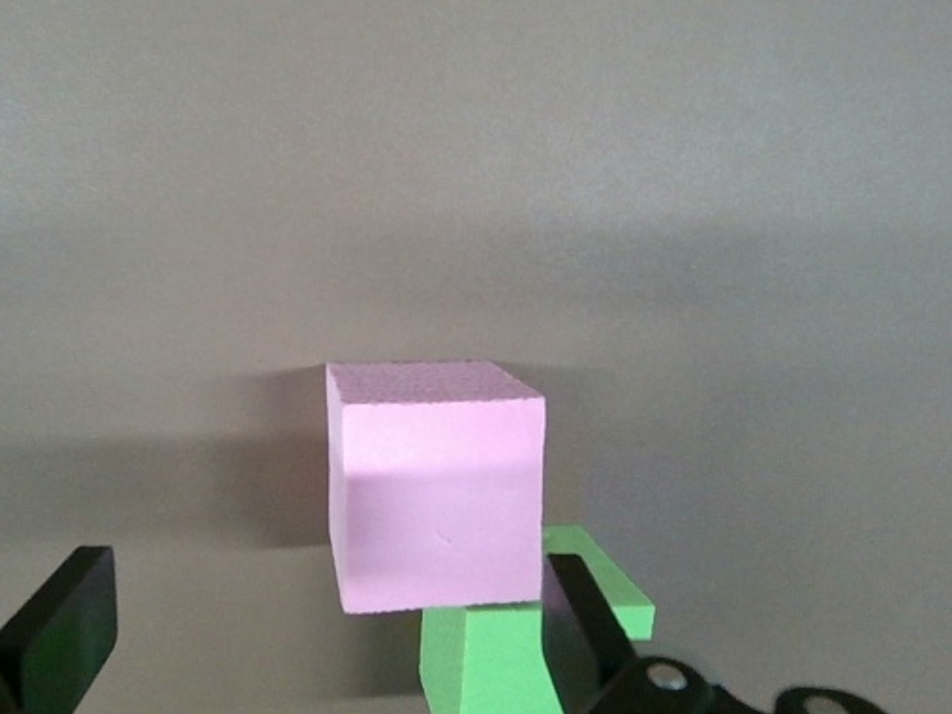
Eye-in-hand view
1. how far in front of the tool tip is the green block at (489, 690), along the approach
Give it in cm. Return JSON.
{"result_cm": 4.9}
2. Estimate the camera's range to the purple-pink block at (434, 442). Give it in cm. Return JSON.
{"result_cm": 20.4}
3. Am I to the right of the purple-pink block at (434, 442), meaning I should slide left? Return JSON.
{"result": false}
